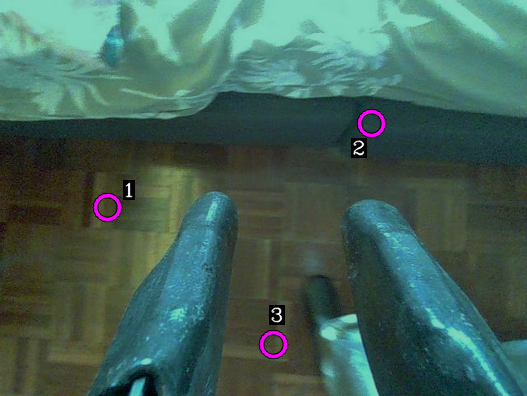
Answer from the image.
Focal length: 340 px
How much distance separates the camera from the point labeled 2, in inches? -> 19.5
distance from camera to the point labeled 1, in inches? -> 31.5
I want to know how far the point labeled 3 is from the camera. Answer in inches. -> 30.1
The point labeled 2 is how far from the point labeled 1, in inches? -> 24.9
